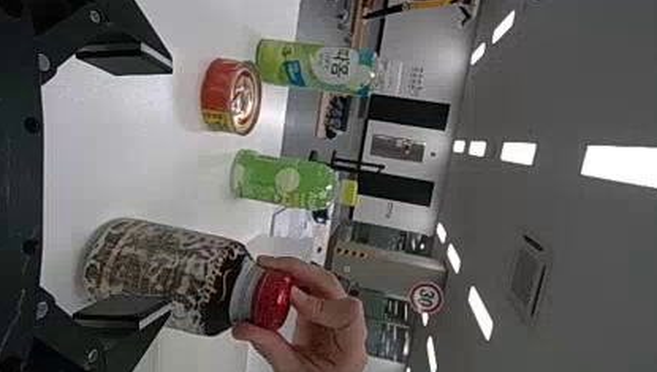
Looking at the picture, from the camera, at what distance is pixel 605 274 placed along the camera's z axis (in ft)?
8.215

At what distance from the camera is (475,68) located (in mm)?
8054

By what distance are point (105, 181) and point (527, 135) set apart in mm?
5063

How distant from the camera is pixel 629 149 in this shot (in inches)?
95.11

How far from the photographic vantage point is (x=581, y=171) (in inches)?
118.55

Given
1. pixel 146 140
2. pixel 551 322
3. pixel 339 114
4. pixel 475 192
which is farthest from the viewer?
pixel 475 192

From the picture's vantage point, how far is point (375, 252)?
25.119ft

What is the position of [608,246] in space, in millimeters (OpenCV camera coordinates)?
(2094, 451, 2518)

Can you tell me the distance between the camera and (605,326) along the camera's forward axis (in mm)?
2412

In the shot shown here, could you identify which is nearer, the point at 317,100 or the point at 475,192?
the point at 317,100

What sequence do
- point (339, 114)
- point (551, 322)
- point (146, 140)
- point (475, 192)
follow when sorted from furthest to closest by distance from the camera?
point (475, 192)
point (339, 114)
point (551, 322)
point (146, 140)

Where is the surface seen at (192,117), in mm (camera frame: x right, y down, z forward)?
(-123, -62, 310)

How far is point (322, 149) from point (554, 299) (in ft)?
10.933

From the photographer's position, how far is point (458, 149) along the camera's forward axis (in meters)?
8.431

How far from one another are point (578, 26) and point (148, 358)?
475.5 centimetres

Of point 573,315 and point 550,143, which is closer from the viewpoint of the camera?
point 573,315

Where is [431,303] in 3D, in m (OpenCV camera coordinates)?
(1.345, 1.534, 4.456)

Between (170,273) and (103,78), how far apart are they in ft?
0.415

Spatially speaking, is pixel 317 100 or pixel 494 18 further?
pixel 494 18

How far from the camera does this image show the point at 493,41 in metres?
6.879

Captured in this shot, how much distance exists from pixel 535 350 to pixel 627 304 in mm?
1270

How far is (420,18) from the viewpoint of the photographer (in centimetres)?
860.6

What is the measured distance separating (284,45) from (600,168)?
3.196 meters
